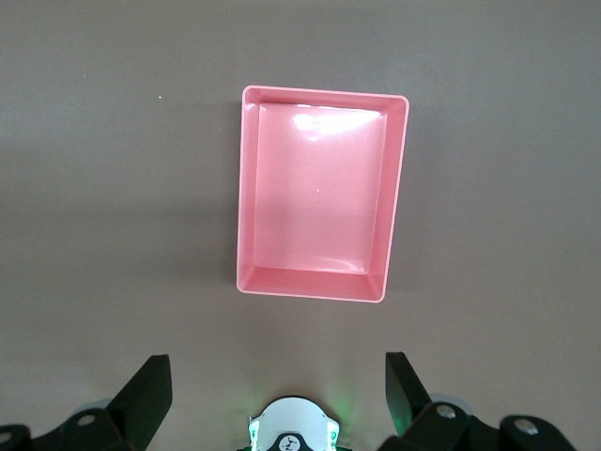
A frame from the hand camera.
Depth comparison of the spot at pixel (x=553, y=162) and the spot at pixel (x=158, y=394): the farther is the spot at pixel (x=553, y=162).
Measured from the camera, the spot at pixel (x=22, y=152) is 0.65 m away.
Of the two, the spot at pixel (x=486, y=39) and the spot at pixel (x=179, y=340), the farther is the spot at pixel (x=179, y=340).
The spot at pixel (x=342, y=343) has a depth from the camera of 0.72 m.
The distance from the camera to the spot at pixel (x=355, y=403) is 0.75 m.
The Euclidean distance from the spot at pixel (x=342, y=343) to the spot at pixel (x=355, y=403) measures 0.14 m.
